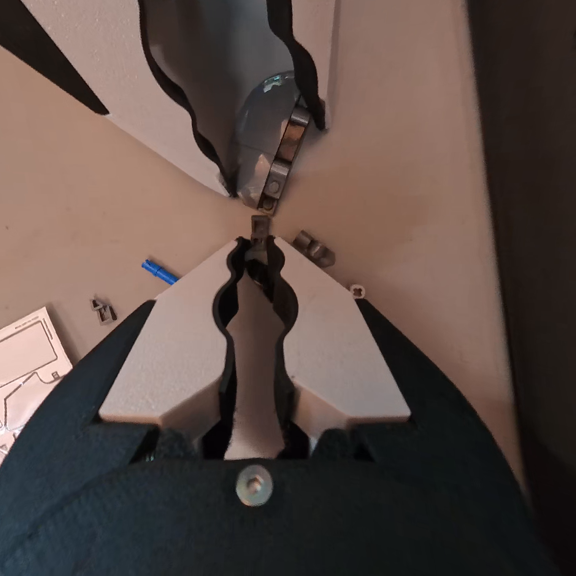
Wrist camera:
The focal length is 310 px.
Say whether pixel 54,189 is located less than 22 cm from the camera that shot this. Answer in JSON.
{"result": true}
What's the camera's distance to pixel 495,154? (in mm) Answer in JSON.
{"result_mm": 140}
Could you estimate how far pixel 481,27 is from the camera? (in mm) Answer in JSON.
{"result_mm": 132}
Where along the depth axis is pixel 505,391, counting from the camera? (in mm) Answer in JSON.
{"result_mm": 163}
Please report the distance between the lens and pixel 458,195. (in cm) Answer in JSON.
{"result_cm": 14.9}
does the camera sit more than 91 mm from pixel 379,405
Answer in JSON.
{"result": false}
